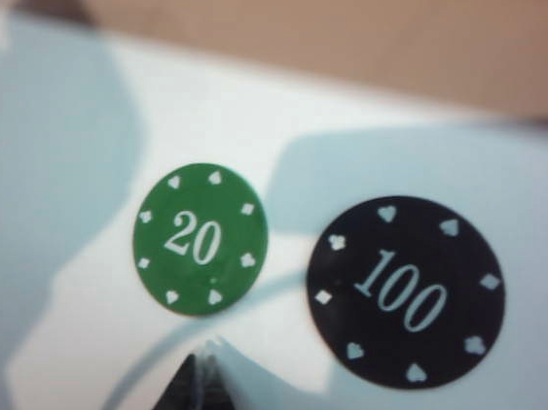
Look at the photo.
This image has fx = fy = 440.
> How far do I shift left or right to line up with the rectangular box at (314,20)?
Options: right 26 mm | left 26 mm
right 26 mm
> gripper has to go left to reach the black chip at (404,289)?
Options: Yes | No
No
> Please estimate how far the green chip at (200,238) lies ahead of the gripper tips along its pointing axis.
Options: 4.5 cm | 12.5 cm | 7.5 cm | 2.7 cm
2.7 cm
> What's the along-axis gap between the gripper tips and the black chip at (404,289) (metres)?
0.005 m.
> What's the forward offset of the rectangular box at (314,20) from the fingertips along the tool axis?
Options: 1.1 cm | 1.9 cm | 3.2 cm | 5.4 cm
5.4 cm
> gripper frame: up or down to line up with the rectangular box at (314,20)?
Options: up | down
up
